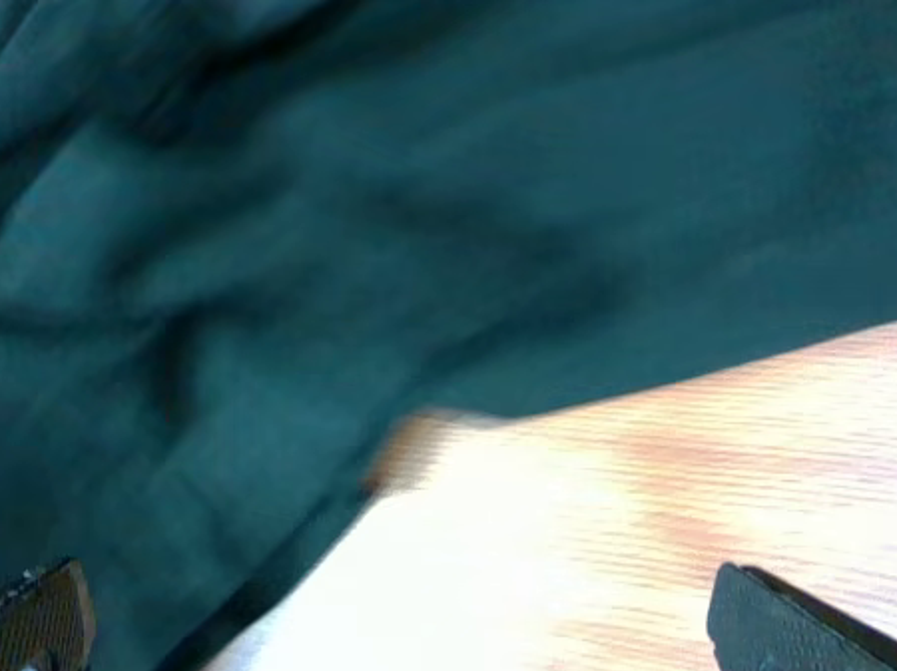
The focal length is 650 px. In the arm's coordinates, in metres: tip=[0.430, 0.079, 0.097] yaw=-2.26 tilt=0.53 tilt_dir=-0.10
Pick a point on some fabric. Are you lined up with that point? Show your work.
Fabric: pixel (196, 229)
Spot straight below the gripper: (524, 473)
Offset right in the image: about -0.113 m
Offset up in the image: about 0.079 m
Image right, in the arm's axes = (cos(yaw), sin(yaw)) = (cos(-2.26), sin(-2.26)) = (-0.636, -0.772)
Image up, in the arm's axes = (-sin(yaw), cos(yaw)) = (0.772, -0.636)
Move = offset right * image right + offset up * image up = -0.113 * (-0.636, -0.772) + 0.079 * (0.772, -0.636) = (0.133, 0.037) m
New position = tip + move = (0.430, 0.079) + (0.133, 0.037) = (0.563, 0.116) m
Length of the move = sqrt(0.133^2 + 0.037^2) = 0.138 m
Lined up (within 0.02 m)? 0.138 >= 0.02, so no
